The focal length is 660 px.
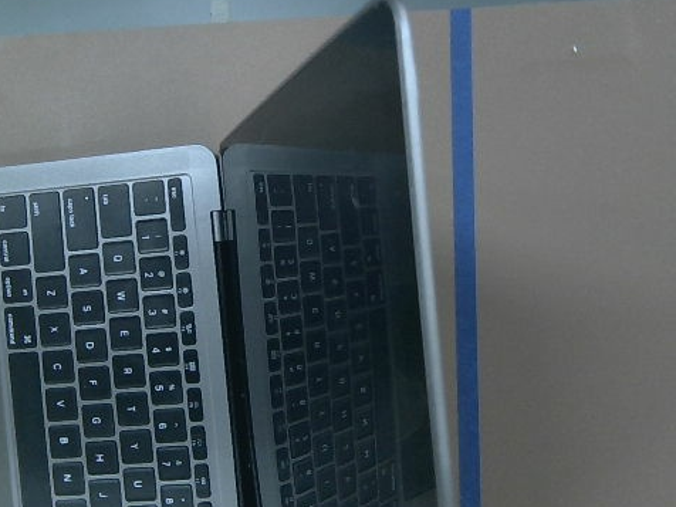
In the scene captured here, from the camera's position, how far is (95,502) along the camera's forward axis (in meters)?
0.336

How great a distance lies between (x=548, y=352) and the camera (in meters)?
0.324

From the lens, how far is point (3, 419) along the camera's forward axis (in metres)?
0.340

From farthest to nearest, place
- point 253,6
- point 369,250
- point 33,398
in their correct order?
point 253,6 → point 33,398 → point 369,250

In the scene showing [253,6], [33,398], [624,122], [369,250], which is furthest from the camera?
[253,6]

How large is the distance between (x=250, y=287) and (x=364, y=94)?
0.174 m

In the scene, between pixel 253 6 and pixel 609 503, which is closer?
pixel 609 503

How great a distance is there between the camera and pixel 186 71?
0.338m

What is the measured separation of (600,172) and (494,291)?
76 millimetres

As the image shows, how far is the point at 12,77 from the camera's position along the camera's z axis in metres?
0.347

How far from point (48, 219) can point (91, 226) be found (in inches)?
0.91

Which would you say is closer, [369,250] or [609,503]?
[369,250]

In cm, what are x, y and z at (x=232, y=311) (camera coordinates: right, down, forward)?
(-5.3, 2.9, 32.9)

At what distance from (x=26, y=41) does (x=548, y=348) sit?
12.35 inches

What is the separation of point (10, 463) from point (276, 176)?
0.203 metres

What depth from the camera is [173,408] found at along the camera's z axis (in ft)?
1.088

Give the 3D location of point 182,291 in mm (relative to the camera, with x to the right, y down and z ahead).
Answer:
(-78, 19, 329)

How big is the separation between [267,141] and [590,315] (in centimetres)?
17.5

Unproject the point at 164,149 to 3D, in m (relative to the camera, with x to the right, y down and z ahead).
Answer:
(-0.088, -0.053, 0.331)

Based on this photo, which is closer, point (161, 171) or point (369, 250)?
point (369, 250)

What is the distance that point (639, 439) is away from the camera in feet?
1.053

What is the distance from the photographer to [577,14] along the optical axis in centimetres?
31.6

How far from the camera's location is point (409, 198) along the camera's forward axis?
139 mm
